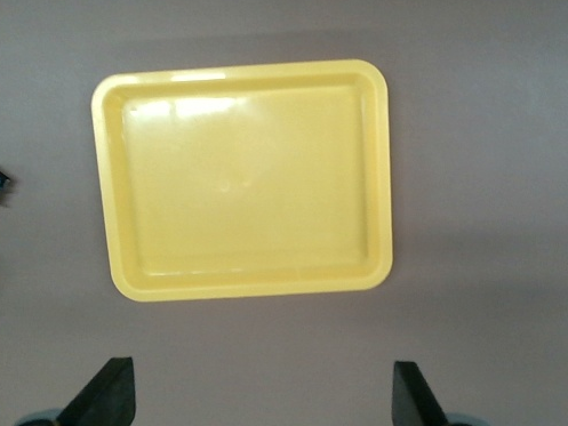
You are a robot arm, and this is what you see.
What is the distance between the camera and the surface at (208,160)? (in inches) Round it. 21
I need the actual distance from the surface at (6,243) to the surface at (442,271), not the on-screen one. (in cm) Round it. 54
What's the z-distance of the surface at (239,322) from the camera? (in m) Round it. 0.56
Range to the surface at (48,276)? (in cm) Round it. 56
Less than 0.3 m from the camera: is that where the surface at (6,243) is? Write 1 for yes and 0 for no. 0
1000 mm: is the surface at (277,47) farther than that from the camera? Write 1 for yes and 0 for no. 0
